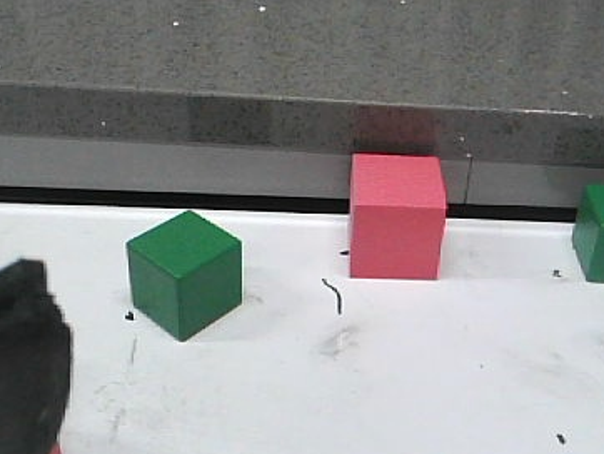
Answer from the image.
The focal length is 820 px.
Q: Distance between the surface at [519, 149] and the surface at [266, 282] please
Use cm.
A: approximately 19.8 cm
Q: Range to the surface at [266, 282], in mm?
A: approximately 540 mm
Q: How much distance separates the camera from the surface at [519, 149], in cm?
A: approximately 56.0 cm
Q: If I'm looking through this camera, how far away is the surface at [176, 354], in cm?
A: approximately 49.1 cm
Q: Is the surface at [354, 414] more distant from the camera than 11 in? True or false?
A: true
